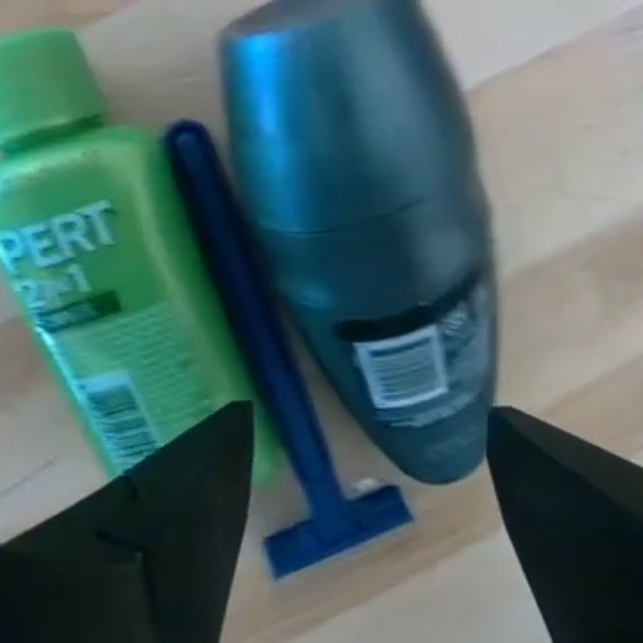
Suppose the dark grey bottle at (352, 131) is centered in the frame; which way should the camera turn to center the bright green bottle at (74, 206) instead, left or right?
1) right
2) left

2)

Which side edge of the image, right or left, would the bright green bottle at (74, 206) reach first if pushed sideways along the shortest route out?
1) right
2) left

2)

